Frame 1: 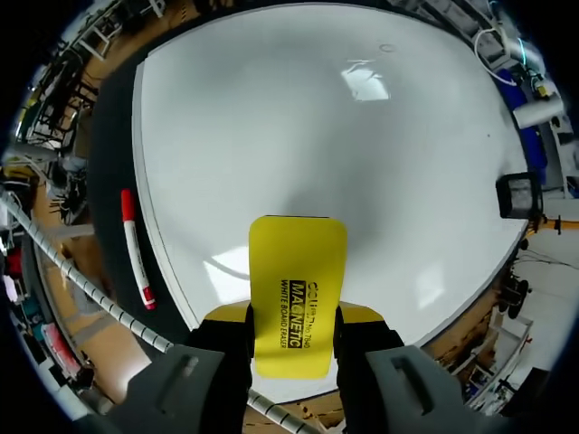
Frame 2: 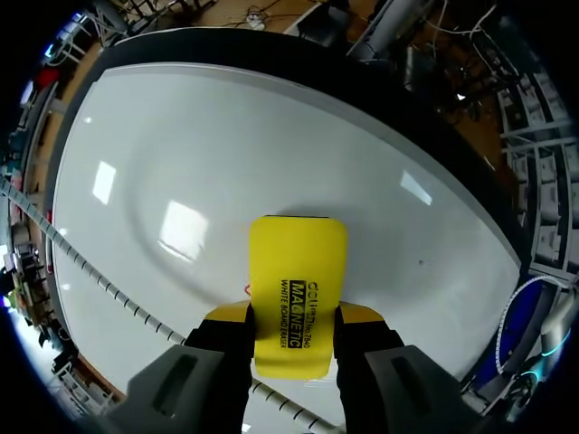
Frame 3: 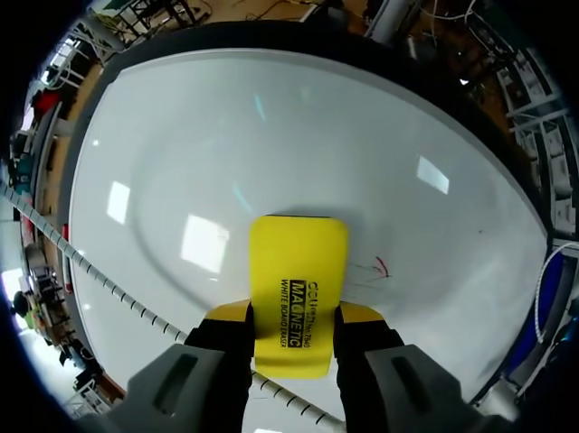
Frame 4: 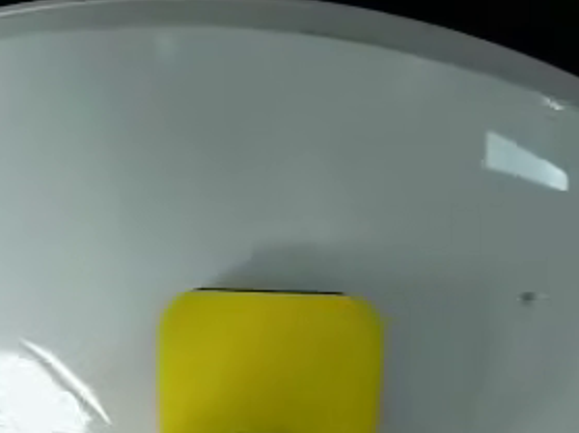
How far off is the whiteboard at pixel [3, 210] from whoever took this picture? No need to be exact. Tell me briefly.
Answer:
Depth: 0.12 m.
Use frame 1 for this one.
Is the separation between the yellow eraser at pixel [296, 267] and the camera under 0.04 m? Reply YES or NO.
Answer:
NO.
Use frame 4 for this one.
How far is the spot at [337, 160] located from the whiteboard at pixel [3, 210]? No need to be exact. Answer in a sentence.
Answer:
That's roughly 0.11 m.
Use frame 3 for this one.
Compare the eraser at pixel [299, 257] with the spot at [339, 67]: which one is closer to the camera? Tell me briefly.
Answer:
Looks like the eraser at pixel [299, 257].
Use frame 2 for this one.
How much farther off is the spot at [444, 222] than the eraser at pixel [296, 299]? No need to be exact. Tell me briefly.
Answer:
Around 0.05 m, I think.
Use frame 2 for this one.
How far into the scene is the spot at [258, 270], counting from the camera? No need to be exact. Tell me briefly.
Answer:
0.09 m.
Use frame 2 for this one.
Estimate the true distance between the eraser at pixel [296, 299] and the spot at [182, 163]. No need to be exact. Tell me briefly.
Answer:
approx 0.13 m
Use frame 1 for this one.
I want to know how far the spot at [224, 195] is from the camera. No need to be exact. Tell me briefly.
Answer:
About 0.17 m.
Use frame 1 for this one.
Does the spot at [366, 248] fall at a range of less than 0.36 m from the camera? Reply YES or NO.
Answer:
YES.
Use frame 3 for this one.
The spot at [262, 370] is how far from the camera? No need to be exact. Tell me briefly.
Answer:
0.09 m from the camera.
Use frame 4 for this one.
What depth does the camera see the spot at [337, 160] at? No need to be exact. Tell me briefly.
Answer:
0.13 m from the camera.
